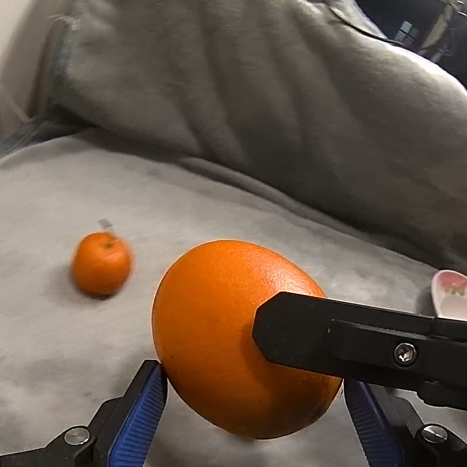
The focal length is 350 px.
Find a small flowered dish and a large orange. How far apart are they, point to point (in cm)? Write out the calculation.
Small flowered dish: at (459, 294), depth: about 35.4 cm
Large orange: at (217, 329), depth: about 10.1 cm
Difference in the image plane: about 24.2 cm
Depth difference = 35.4 - 10.1 = 25.3 cm
Distance = sqrt(difference in the image plane^2 + depth difference^2) = sqrt(24.2^2 + 25.3^2) = 35.0 cm
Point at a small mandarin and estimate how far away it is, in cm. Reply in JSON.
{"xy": [102, 263], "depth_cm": 18.5}
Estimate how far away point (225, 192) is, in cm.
32.6
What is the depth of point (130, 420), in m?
0.08
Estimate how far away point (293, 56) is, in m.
0.26
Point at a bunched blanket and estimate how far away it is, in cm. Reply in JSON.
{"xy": [263, 64], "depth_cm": 26.4}
